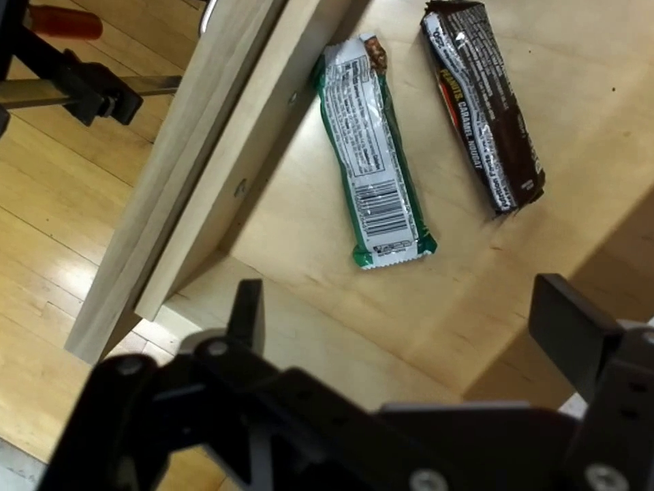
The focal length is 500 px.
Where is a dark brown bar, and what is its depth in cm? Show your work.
Pixel: (484, 102)
Edges: (450, 114), (513, 91)
Size in the image = sqrt((513 - 450)^2 + (114 - 91)^2) = 67 px
Real size: about 3.6 cm
Depth = focal length * real size / size in the image = 500 * 3.6 / 67 = 26.9 cm
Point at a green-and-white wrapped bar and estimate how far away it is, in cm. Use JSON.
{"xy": [375, 157], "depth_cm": 28.6}
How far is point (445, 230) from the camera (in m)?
0.319
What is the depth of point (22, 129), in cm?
113.7
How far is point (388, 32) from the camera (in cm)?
28.8
